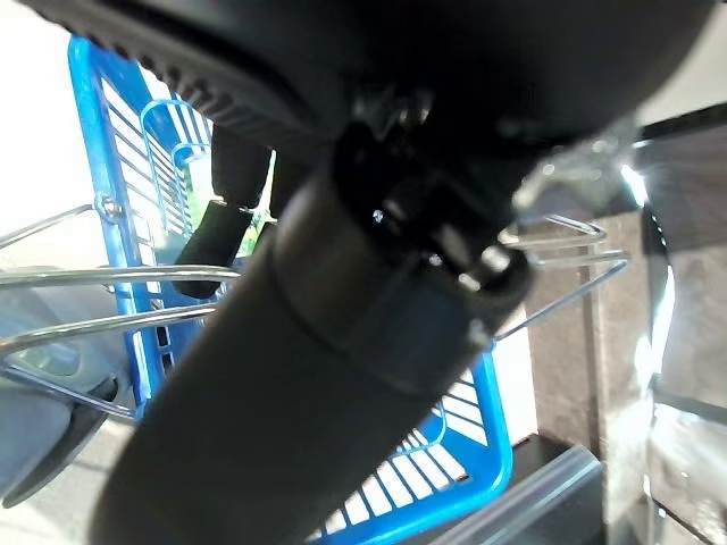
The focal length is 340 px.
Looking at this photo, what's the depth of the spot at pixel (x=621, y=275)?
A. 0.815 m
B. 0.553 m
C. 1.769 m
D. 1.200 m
B
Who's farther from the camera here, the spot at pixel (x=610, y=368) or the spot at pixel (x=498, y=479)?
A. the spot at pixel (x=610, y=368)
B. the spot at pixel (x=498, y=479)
A
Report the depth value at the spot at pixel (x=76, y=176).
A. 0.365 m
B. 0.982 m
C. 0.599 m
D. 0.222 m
A
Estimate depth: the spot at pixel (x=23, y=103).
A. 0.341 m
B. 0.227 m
A
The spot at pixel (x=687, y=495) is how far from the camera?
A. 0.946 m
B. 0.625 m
B
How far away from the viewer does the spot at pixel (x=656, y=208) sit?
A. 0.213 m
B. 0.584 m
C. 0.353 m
B
